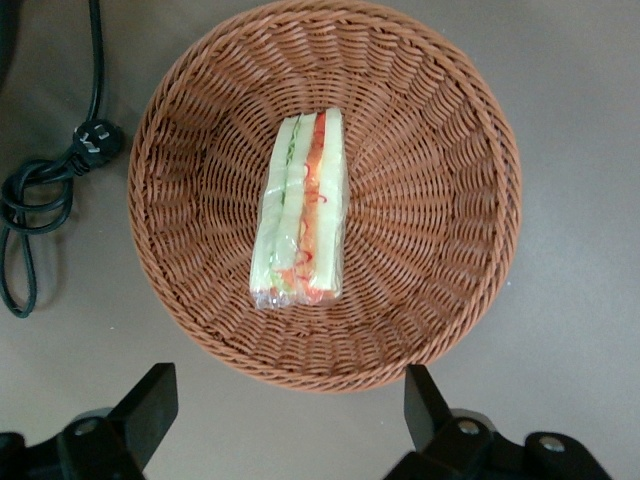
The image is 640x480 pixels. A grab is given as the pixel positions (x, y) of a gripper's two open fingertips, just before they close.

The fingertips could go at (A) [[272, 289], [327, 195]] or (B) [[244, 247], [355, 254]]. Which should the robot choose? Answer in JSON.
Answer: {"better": "B", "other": "finger_hits_object"}

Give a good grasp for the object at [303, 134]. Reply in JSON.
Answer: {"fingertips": [[244, 240], [355, 248]]}

